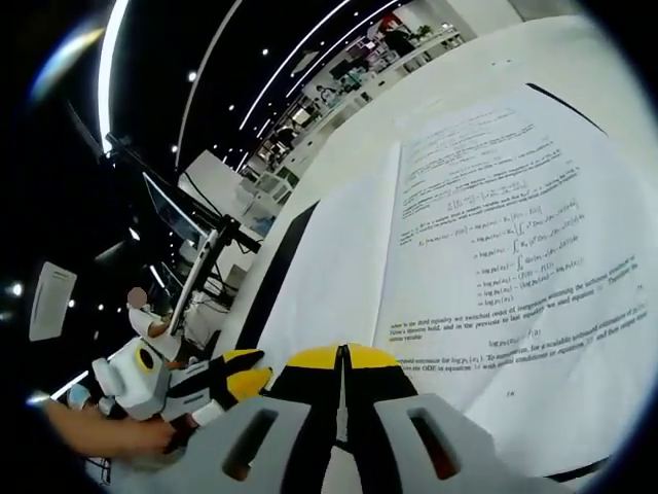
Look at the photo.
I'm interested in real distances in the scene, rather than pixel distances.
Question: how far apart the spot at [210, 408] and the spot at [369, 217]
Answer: 23.8 cm.

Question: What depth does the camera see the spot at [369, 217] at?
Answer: 20.1 cm.

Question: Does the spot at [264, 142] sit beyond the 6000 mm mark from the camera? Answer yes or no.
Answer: No.

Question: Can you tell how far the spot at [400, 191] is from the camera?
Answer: 18.2 cm.

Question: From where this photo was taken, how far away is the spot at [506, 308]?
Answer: 6.8 cm.

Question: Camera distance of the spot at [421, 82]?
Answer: 41.3 cm.

